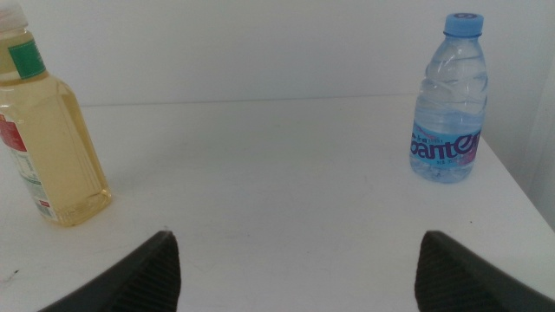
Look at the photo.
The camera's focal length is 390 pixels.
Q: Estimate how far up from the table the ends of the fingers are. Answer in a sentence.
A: The fingertips are 6.5 inches off the table.
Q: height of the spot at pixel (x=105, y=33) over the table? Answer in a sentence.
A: The spot at pixel (x=105, y=33) is 4.3 inches above the table.
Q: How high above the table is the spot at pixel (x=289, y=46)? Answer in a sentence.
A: The spot at pixel (x=289, y=46) is 3.2 inches above the table.
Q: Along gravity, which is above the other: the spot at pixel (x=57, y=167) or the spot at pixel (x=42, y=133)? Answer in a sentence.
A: Of the spot at pixel (x=57, y=167) and the spot at pixel (x=42, y=133), the spot at pixel (x=42, y=133) is higher.
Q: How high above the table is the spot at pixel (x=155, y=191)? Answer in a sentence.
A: Relative to the table, the height of the spot at pixel (x=155, y=191) is 0.0 inches.
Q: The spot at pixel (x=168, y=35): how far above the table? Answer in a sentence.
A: The spot at pixel (x=168, y=35) is 4.0 inches above the table.
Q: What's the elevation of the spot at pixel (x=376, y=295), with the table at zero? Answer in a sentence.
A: Measured up from the table, the spot at pixel (x=376, y=295) is at 0.0 inches.
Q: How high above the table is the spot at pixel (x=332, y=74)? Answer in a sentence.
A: Measured up from the table, the spot at pixel (x=332, y=74) is at 1.4 inches.
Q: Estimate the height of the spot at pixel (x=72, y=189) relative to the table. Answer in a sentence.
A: Measured up from the table, the spot at pixel (x=72, y=189) is at 1.5 inches.
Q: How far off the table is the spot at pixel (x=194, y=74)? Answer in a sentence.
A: The spot at pixel (x=194, y=74) is 1.6 inches above the table.
